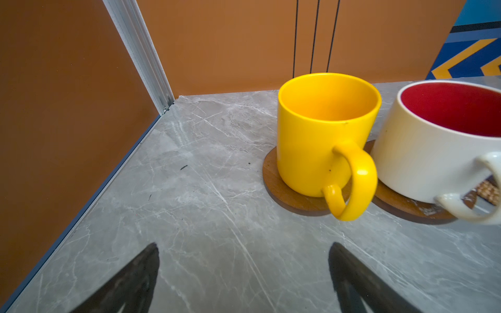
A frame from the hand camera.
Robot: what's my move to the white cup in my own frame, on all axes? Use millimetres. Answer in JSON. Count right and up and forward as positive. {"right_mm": 155, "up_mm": 25, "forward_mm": 62}
